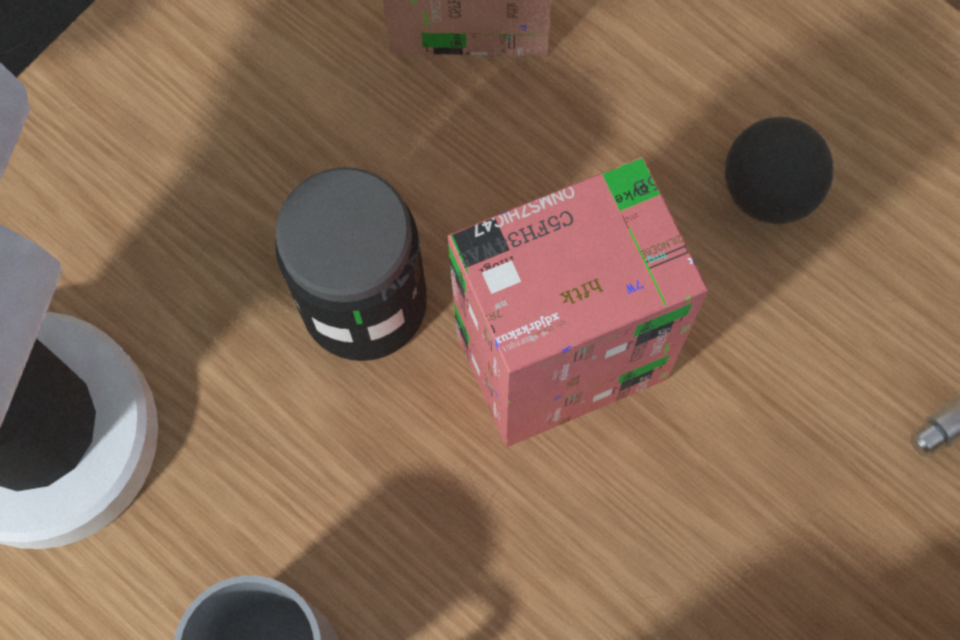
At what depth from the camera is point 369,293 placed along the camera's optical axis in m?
0.707

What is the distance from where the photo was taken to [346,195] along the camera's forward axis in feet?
2.335

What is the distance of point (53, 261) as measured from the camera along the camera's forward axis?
0.621 meters

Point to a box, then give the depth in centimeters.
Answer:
(573,299), 65.0 centimeters

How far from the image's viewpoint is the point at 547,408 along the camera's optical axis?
0.747 meters

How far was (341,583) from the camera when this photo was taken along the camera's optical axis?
2.567 ft

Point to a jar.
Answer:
(352, 263)

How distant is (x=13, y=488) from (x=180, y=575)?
0.095 meters

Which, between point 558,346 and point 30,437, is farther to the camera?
point 30,437

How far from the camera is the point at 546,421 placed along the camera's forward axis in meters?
0.778

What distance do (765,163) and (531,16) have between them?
0.147m

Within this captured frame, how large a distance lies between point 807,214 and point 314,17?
29.7cm

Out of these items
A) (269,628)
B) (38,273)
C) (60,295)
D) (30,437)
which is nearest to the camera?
(38,273)

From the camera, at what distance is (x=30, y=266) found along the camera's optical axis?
23.89 inches

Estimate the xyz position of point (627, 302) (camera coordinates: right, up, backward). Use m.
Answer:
(0.063, 0.007, -0.650)

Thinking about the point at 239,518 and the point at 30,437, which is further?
the point at 239,518

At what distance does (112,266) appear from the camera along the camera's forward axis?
2.722 ft

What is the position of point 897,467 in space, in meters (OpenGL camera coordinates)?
(0.217, -0.077, -0.796)

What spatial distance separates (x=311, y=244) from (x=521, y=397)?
11.9cm
